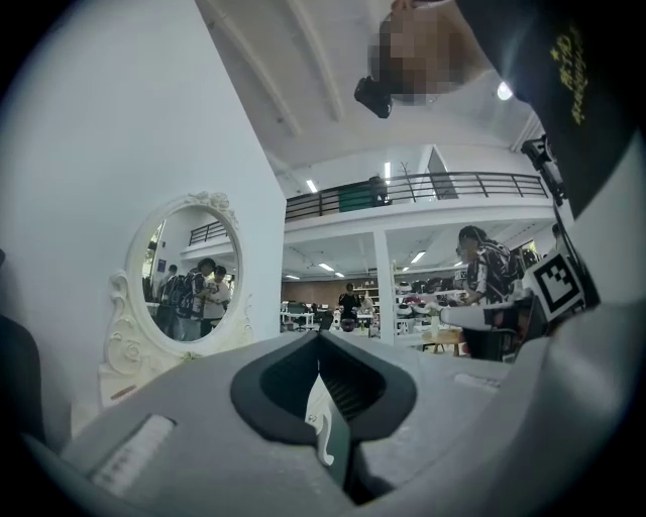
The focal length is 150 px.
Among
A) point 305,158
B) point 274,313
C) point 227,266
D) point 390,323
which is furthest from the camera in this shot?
point 305,158

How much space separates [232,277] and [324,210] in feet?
9.969

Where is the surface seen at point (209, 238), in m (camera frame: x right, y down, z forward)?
(-0.513, -0.082, 0.614)

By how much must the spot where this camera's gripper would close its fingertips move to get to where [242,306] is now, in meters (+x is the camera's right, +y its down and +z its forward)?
(-0.406, 0.205, 0.606)

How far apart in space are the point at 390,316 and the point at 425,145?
15.764 ft

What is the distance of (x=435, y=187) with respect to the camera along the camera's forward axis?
292.7 cm

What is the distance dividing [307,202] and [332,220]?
42.34 inches

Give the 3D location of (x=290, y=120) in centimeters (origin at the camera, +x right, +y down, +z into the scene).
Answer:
(-82.4, -374.4, 333.3)

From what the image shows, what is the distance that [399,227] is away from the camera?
2656 mm

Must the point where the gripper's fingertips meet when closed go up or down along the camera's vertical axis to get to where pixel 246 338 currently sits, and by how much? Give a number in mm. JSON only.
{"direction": "down", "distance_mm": 380}

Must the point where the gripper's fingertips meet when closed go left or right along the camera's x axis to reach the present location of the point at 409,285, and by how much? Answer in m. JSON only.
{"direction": "right", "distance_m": 1.634}

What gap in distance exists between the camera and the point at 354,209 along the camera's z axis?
128.52 inches

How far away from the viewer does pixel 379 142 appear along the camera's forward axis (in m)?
3.605

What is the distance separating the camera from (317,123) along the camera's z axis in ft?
11.159

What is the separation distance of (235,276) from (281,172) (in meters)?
4.796

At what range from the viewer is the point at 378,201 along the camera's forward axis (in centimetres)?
312.2

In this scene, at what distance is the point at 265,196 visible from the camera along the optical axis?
1.038 m

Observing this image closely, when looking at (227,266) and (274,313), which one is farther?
(274,313)

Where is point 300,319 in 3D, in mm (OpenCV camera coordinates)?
(-843, 2680, 6153)

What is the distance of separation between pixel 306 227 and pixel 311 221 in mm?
173

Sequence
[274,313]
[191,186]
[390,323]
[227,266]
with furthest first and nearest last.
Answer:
1. [390,323]
2. [274,313]
3. [227,266]
4. [191,186]

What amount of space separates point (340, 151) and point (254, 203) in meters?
4.241

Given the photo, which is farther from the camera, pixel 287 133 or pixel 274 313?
pixel 287 133

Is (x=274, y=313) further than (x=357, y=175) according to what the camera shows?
No

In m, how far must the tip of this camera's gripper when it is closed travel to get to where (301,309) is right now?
6.473

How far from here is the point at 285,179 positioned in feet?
15.828

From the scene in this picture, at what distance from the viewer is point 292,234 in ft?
11.318
